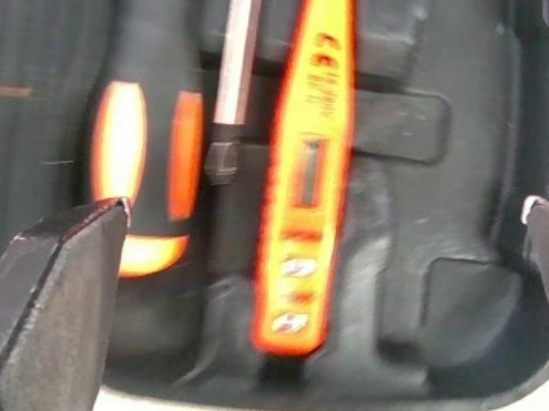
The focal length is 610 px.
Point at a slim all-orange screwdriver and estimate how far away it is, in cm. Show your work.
Pixel: (310, 138)
Edge pixels: (275, 119), (352, 129)
Apparent size = sqrt((352 - 275)^2 + (129 - 119)^2) = 78 px
Actual size: about 1.9 cm
Distance from the camera = focal length * actual size / apparent size = 610 * 1.9 / 78 = 14.9 cm
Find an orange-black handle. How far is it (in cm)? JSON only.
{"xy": [147, 111], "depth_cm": 14.0}
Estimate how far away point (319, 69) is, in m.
0.15
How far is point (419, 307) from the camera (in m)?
0.16
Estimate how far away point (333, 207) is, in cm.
14.8
